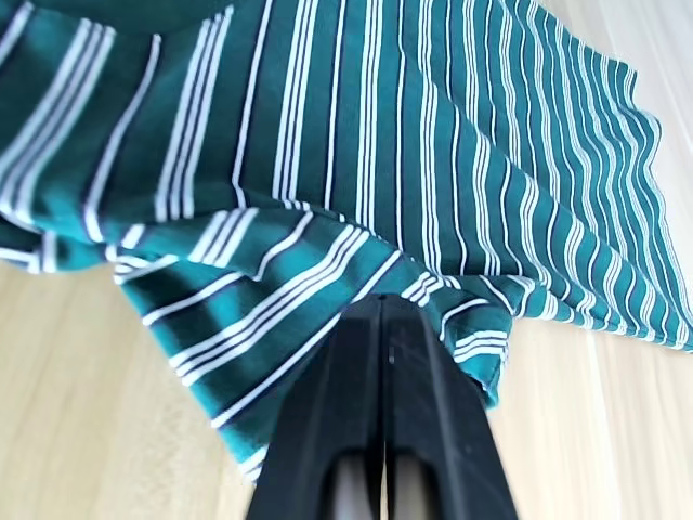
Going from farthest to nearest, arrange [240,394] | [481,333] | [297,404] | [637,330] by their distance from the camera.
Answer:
[637,330] > [481,333] > [240,394] > [297,404]

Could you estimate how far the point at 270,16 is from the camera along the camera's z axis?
0.166 m

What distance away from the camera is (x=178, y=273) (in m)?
0.117

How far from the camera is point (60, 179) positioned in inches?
4.16

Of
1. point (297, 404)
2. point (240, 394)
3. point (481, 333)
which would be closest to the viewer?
point (297, 404)

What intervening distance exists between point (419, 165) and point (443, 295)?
80 millimetres

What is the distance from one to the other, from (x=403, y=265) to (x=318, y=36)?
13.8 centimetres

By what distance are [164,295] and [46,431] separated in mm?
49

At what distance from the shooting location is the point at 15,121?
0.349 feet

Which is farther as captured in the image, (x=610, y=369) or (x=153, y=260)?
(x=610, y=369)

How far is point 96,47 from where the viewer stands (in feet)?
0.408

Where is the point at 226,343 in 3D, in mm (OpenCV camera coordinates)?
(-46, 23, 117)

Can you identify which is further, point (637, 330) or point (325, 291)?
point (637, 330)

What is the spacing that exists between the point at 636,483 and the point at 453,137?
242mm

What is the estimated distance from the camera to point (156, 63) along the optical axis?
5.29 inches

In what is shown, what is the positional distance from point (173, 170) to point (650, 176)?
0.422 m

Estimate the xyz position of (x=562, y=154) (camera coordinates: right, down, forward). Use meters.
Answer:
(0.169, -0.101, 0.268)

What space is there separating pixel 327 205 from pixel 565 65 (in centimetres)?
32.4

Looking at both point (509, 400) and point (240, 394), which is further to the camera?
point (509, 400)

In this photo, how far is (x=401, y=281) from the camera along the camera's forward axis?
0.144m

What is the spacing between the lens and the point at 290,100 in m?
0.161

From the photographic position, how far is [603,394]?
207mm

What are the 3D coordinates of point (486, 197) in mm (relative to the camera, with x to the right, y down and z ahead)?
(82, -51, 206)
